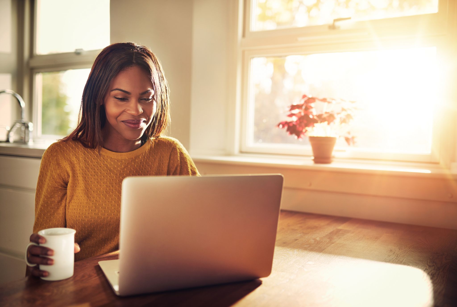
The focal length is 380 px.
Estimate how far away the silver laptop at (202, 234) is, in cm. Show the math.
Endpoints: (99, 262), (272, 259)
Actual size ≈ 31.7 cm
Size in the image = sqrt((272 - 99)^2 + (262 - 259)^2) = 173 px
Distance from the camera = focal length * actual size / size in the image = 380 * 31.7 / 173 = 69.6 cm
